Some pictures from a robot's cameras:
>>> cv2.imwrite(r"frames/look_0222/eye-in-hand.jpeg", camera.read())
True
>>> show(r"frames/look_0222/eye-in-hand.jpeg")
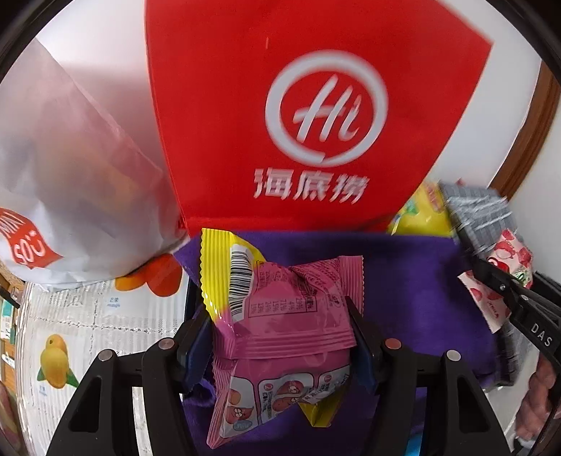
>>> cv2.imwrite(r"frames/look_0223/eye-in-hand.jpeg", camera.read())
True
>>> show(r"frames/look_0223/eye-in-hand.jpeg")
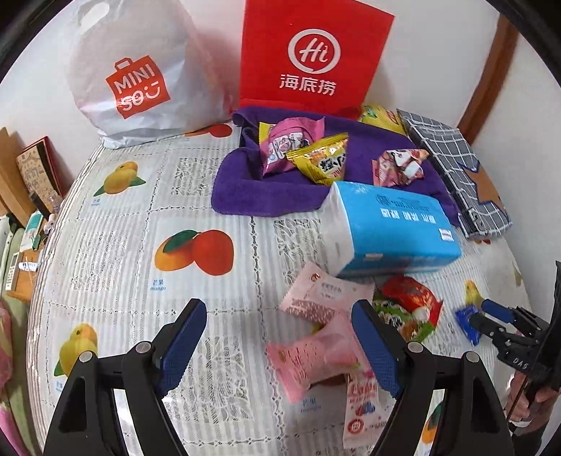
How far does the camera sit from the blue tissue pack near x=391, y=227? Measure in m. Around 0.187 meters.
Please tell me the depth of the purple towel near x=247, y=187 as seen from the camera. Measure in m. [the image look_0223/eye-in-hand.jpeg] Around 0.225 meters.
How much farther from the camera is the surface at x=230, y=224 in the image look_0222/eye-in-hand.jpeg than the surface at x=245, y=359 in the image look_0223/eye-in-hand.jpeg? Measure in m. 0.045 meters.
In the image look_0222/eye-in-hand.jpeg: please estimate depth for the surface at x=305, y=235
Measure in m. Around 0.213 meters.
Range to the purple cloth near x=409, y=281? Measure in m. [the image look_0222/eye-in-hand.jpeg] Around 0.226 meters.
